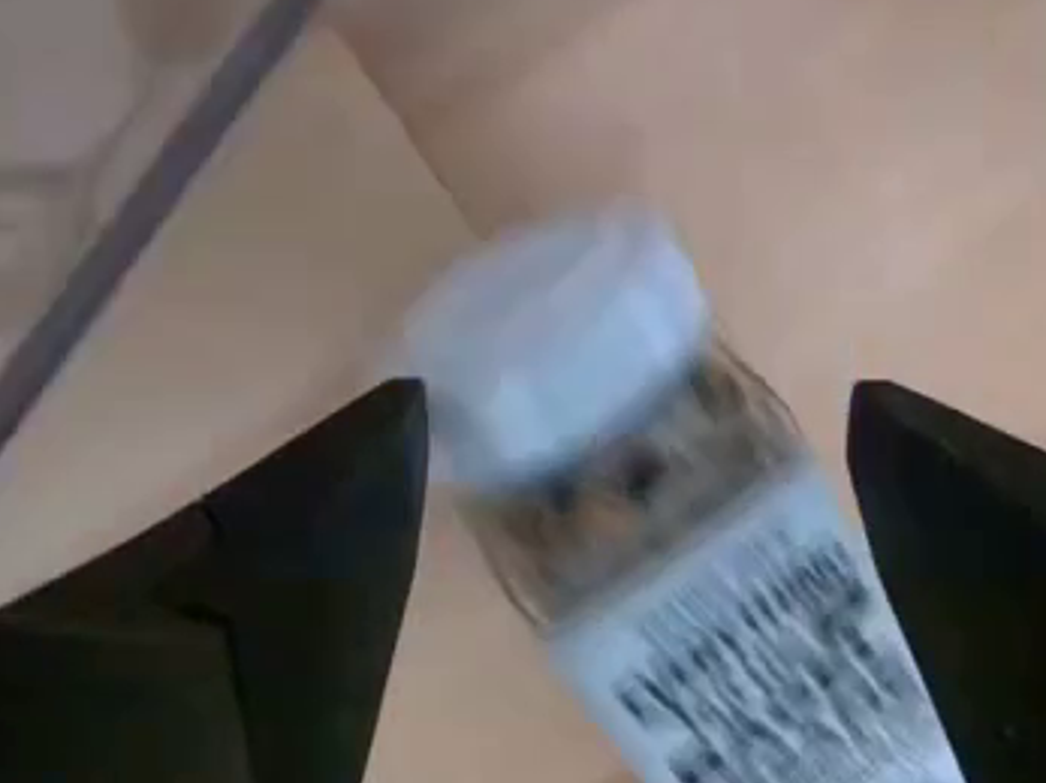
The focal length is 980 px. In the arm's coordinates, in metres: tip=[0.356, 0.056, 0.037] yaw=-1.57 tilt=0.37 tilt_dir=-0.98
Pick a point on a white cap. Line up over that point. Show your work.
White cap: pixel (556, 323)
Where the gripper would land: (595, 392)
Error right in the image ≈ -0.004 m
Error up in the image ≈ 0.008 m
Image right, in the arm's axes = (cos(yaw), sin(yaw)) = (cos(-1.57), sin(-1.57)) = (0.001, -1.000)
Image up, in the arm's axes = (-sin(yaw), cos(yaw)) = (1.000, 0.001)
Move = error right · image right + error up · image up = -0.004 · (0.001, -1.000) + 0.008 · (1.000, 0.001) = (0.008, 0.004) m
Goal = tip + move = (0.356, 0.056) + (0.008, 0.004) = (0.364, 0.060) m
Distance to move = √(0.008² + 0.004²) = 0.009 m
Lined up before the move (within 0.02 m)? 0.009 < 0.02, so yes
